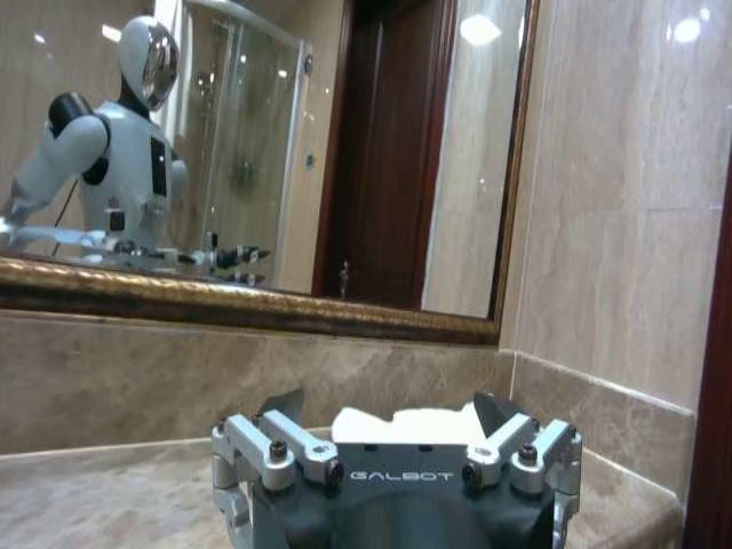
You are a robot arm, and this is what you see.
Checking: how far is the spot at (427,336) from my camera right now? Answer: 30.7 inches
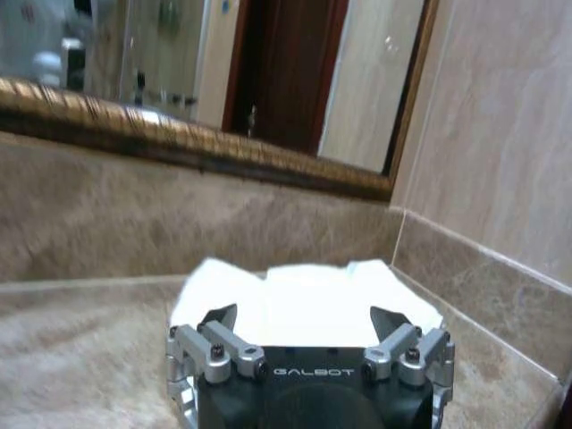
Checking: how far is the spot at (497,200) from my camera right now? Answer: 23.7 inches
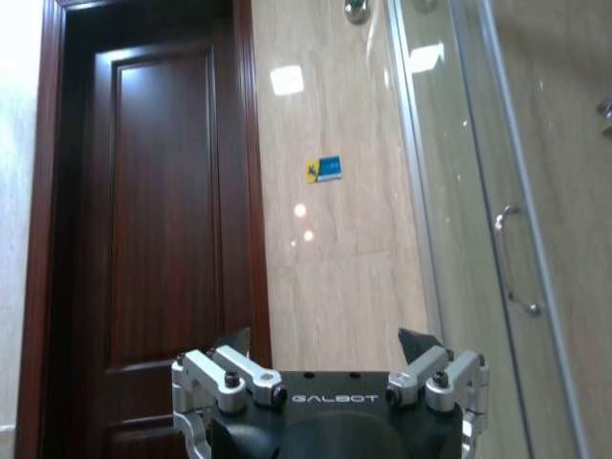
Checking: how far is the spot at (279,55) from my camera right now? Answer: 44.6 inches
